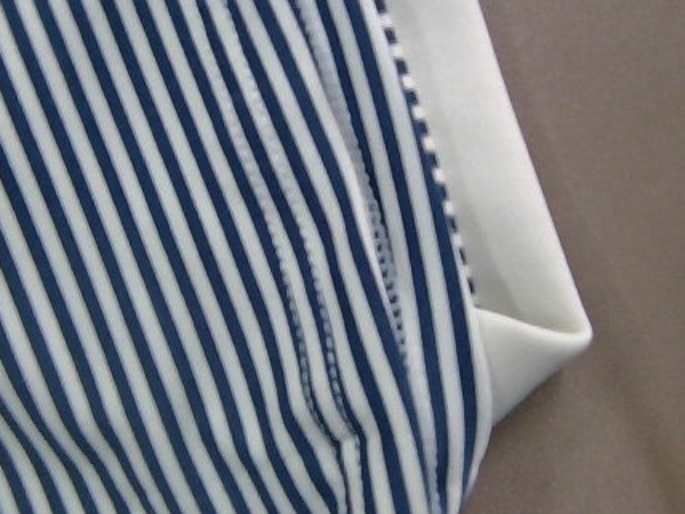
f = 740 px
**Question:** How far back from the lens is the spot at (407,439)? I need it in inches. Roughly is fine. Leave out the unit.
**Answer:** 6

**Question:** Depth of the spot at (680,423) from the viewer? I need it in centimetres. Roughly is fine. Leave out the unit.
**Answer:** 16

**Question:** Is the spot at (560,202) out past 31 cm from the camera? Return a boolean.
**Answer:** False

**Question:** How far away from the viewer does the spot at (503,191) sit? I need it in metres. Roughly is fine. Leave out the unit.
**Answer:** 0.15

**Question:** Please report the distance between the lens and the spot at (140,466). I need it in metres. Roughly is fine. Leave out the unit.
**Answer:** 0.15

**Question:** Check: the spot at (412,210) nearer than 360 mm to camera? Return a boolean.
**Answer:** True

